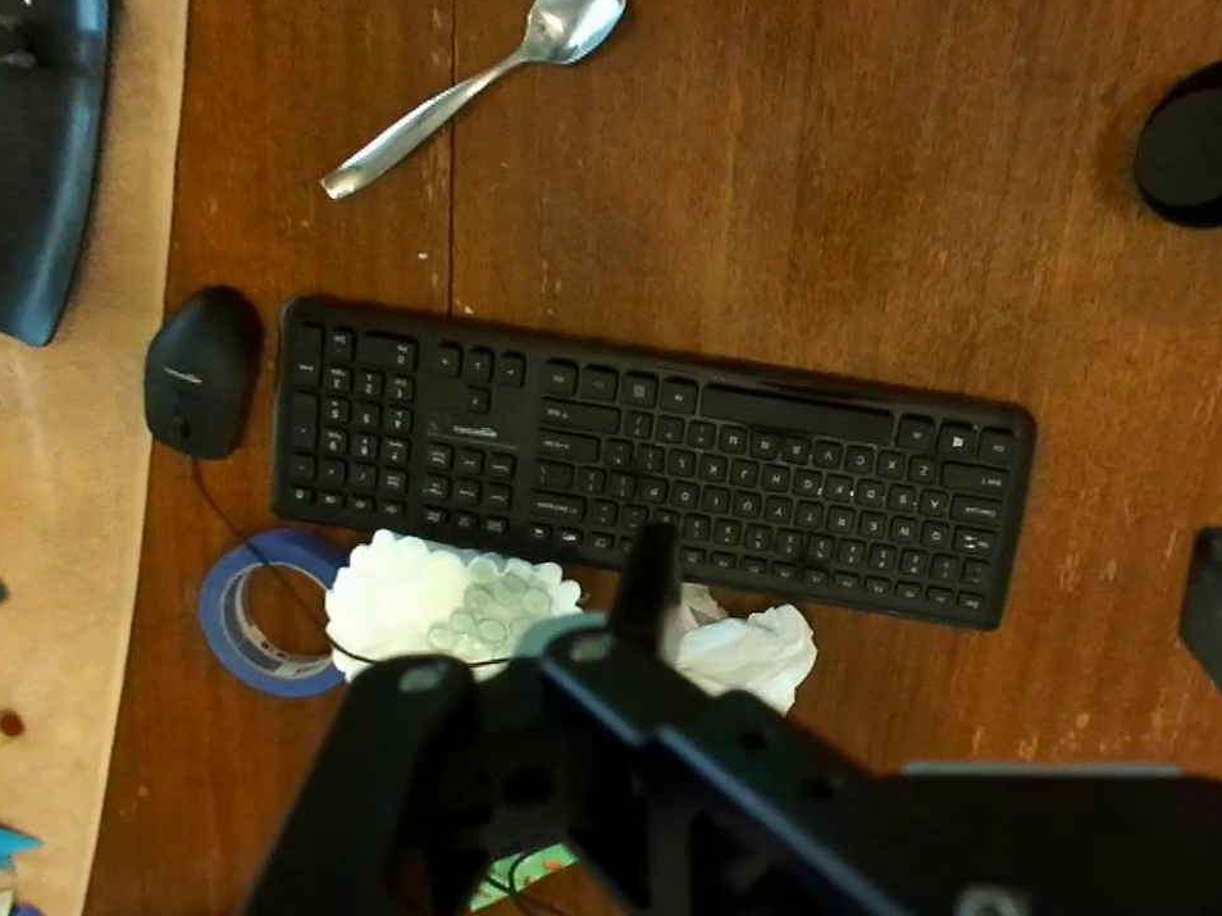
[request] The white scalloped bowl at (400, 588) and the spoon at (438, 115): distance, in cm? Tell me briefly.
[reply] Approximately 27.4 centimeters.
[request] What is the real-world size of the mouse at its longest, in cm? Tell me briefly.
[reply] About 10.6 centimeters.
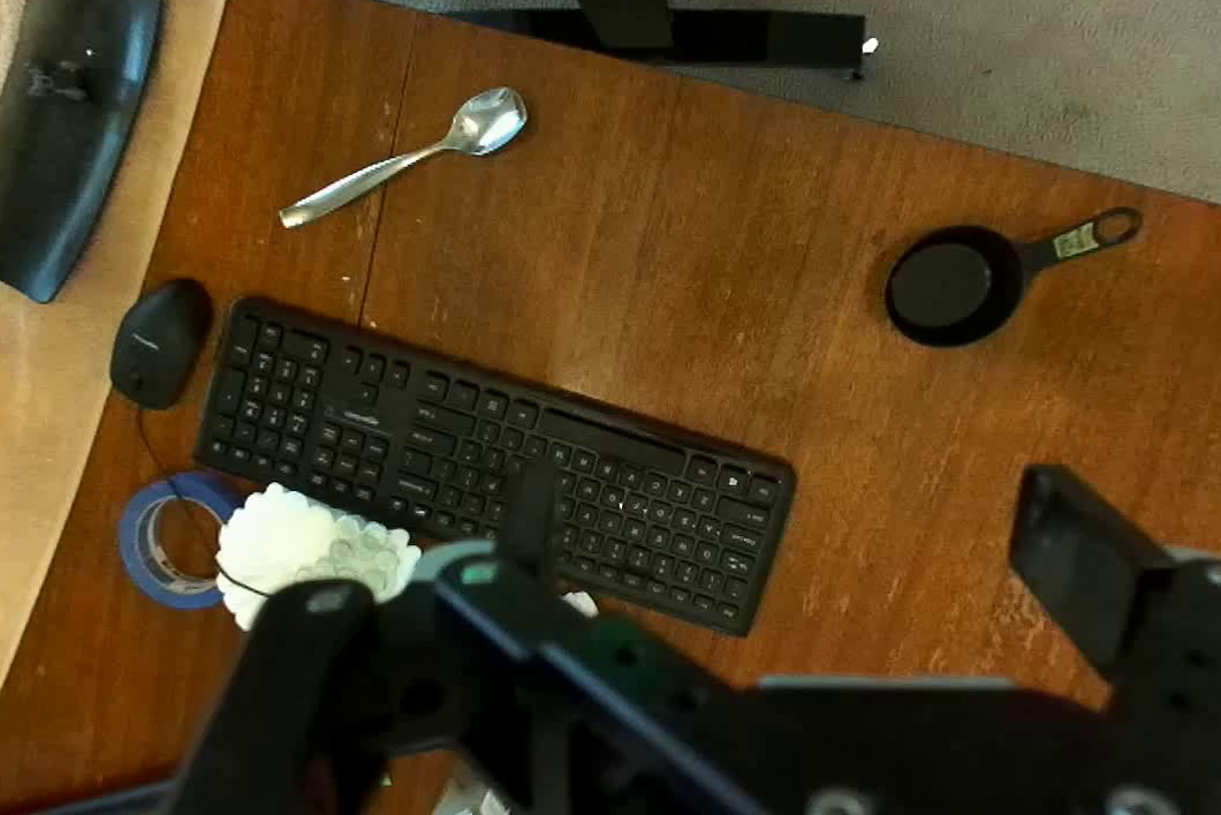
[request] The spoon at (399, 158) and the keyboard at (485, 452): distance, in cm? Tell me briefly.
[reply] Approximately 22.7 centimeters.
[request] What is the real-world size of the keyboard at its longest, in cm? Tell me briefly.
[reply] About 45.3 centimeters.
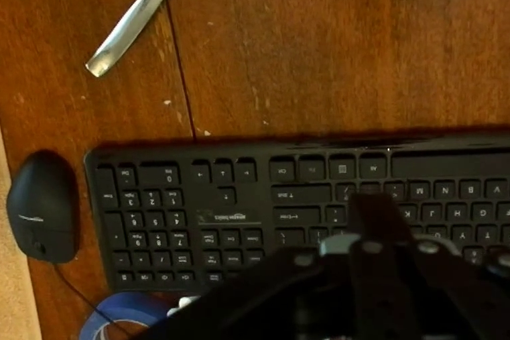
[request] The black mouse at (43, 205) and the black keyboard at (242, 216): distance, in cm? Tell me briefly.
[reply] Approximately 17.0 centimeters.
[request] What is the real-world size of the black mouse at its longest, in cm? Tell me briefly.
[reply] About 10.3 centimeters.
